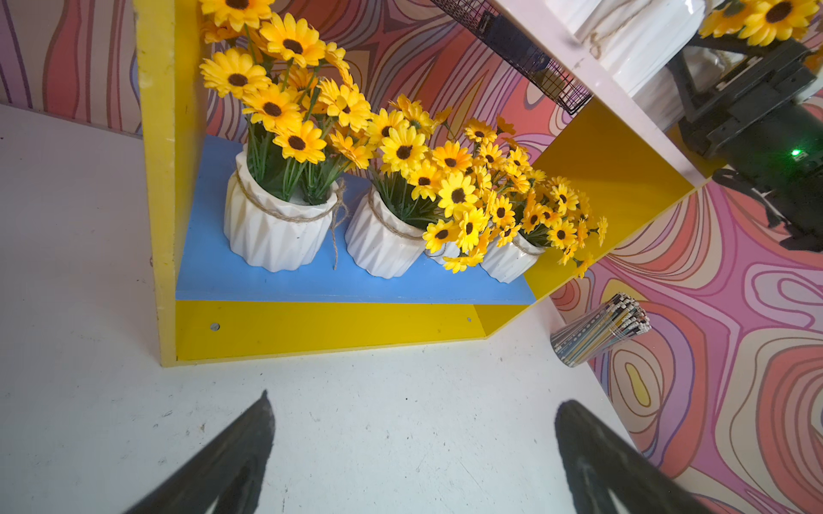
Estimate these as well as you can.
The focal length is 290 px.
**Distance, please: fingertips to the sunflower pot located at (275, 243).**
~19.8 cm

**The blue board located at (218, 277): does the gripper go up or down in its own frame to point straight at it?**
down

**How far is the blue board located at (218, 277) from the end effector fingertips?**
~22.5 cm

